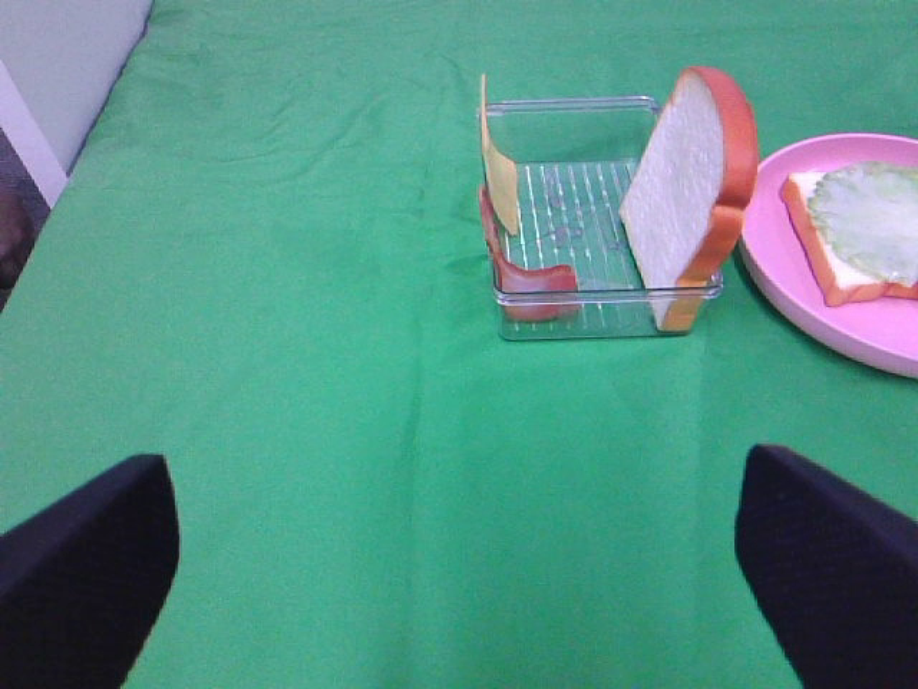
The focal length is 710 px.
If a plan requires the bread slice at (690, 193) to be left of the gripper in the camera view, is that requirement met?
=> no
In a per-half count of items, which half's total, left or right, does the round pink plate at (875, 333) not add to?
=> left
